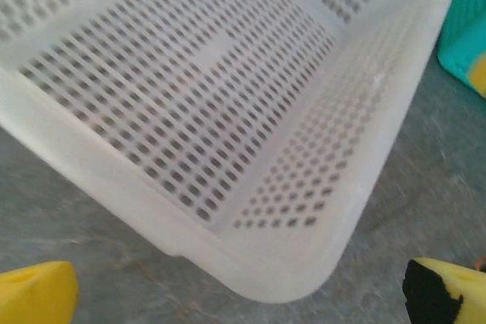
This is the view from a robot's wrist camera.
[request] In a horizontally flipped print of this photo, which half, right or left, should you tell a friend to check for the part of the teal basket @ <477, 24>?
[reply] left
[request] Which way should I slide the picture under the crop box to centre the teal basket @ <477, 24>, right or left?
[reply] left
